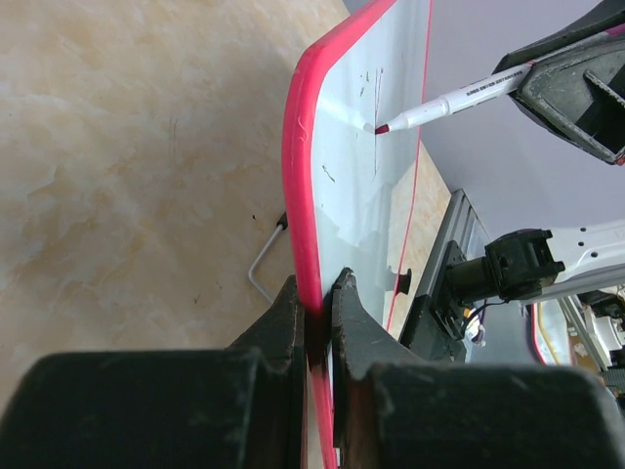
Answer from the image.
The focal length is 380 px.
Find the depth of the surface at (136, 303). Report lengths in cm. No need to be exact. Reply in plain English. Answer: The camera sees the surface at (136, 303) at a depth of 23 centimetres.
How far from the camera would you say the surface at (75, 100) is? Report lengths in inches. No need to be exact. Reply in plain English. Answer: The surface at (75, 100) is at a depth of 10 inches.
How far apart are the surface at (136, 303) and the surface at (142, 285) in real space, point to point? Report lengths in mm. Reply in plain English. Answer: The straight-line distance between the surface at (136, 303) and the surface at (142, 285) is 12 millimetres.
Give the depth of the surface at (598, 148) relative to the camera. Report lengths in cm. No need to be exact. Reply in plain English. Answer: In camera coordinates, the surface at (598, 148) has a depth of 20 centimetres.
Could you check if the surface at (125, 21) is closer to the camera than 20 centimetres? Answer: No.
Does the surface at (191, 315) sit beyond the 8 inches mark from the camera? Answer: Yes.
